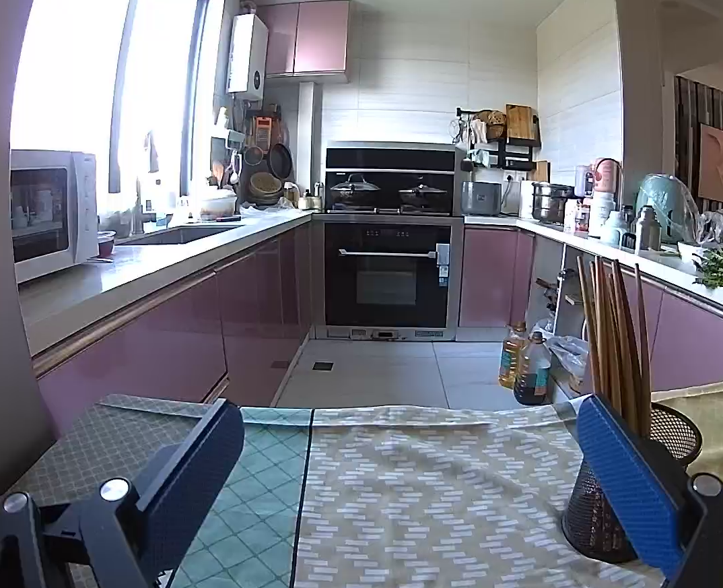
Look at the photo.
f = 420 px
Along the camera's viewing axis, the surface at 274,17 is 2.36 m out.
Along the camera's viewing axis, the surface at 542,287 is 2.02 m out.
Along the camera's viewing axis, the surface at 353,345 is 2.51 m out.
Along the camera's viewing axis, the surface at 666,75 is 2.44 m out.
Along the camera's viewing axis, the surface at 106,20 is 1.17 m out.
Along the camera's viewing axis, the surface at 254,458 is 0.36 m out.
